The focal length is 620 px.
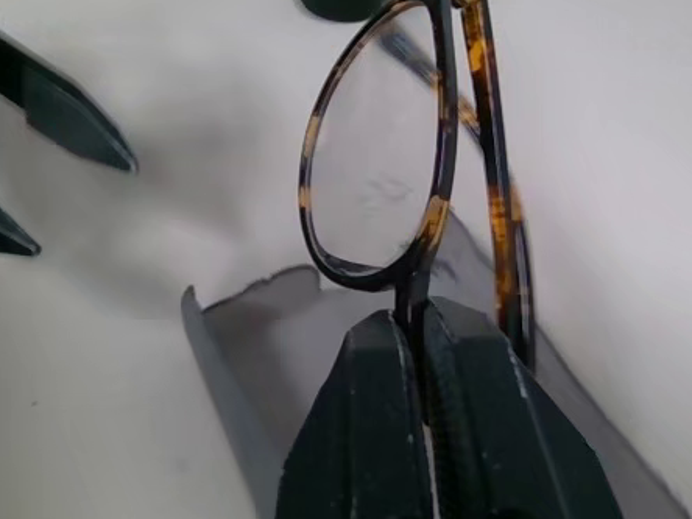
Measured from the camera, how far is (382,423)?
0.066 meters

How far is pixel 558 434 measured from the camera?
2.57 inches

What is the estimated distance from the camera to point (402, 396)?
70 mm

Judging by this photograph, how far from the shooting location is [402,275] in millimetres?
104

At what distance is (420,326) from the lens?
9.1 cm

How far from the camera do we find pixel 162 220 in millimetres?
281

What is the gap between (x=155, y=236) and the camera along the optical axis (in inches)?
10.86

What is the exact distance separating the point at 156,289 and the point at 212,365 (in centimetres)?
4.6

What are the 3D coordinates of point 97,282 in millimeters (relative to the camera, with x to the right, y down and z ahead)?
(-105, 10, 259)

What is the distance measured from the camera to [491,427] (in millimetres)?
65

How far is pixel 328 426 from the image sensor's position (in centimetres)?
6.9

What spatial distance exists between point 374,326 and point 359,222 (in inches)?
2.25

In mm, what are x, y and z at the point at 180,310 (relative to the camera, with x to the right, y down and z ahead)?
(-68, 21, 252)

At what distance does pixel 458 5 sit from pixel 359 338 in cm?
6.2

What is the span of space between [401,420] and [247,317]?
0.189 meters

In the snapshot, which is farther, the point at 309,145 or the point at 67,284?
the point at 67,284

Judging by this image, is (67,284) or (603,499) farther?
(67,284)

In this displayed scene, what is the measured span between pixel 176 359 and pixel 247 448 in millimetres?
47

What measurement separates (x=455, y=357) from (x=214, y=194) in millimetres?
236

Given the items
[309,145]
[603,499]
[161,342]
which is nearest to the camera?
[603,499]

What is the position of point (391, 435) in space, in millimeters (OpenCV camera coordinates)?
(5, 19, 65)

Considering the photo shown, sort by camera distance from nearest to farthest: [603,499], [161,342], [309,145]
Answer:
[603,499] < [309,145] < [161,342]
